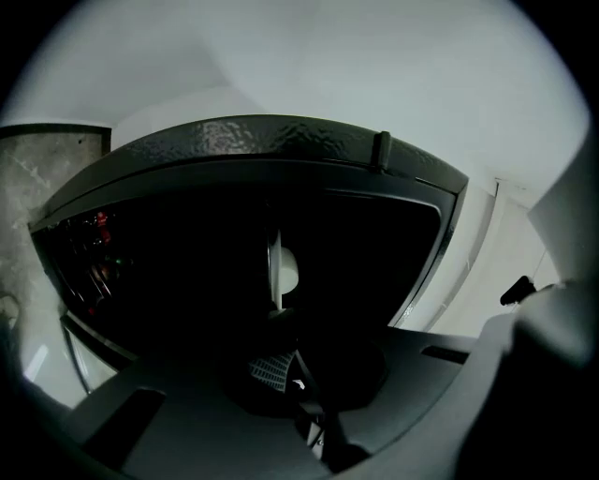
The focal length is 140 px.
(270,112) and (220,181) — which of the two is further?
(270,112)

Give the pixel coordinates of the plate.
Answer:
[276,273]

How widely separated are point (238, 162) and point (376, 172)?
64 millimetres

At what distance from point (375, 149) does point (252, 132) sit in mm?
57

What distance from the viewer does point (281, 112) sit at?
0.338 metres

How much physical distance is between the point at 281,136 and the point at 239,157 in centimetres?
2.1

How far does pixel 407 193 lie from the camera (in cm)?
6.6

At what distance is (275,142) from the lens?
5.2 centimetres

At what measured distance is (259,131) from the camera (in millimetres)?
55

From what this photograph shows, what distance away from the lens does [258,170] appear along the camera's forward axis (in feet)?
0.184

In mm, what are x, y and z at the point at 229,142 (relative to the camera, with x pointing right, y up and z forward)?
(-29, 41, 49)

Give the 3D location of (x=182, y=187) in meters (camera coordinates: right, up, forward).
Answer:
(-0.069, 0.031, 0.067)

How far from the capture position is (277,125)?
2.19 inches

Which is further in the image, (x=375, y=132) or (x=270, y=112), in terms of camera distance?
(x=270, y=112)

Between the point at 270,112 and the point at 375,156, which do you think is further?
the point at 270,112

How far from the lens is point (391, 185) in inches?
2.49

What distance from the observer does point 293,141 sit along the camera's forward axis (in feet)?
0.171
